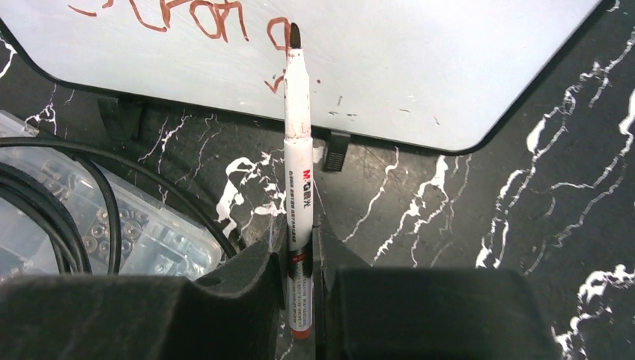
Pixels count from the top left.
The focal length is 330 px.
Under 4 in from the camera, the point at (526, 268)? no
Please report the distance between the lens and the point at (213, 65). 7.3 in
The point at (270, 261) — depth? 3.5 in
